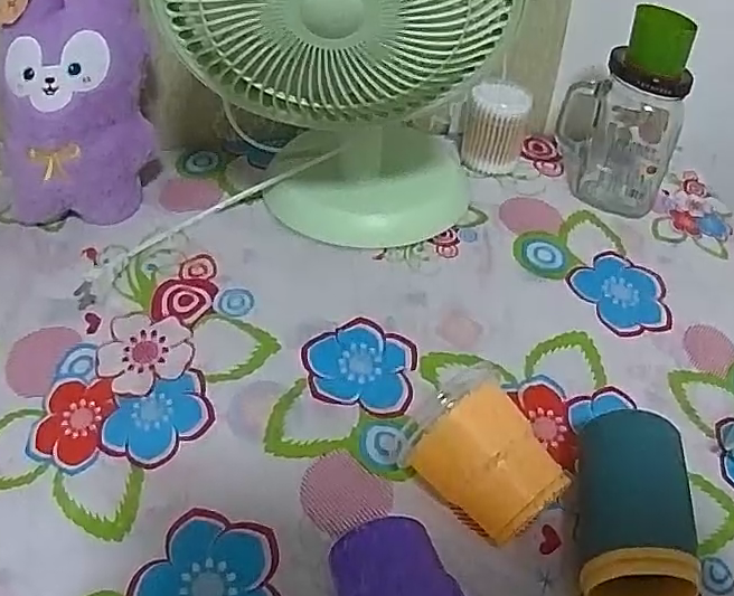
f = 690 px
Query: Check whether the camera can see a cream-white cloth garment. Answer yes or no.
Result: no
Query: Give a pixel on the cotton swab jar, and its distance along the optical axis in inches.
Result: (498,124), 23 in
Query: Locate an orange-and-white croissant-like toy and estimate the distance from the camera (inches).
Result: can't see any orange-and-white croissant-like toy
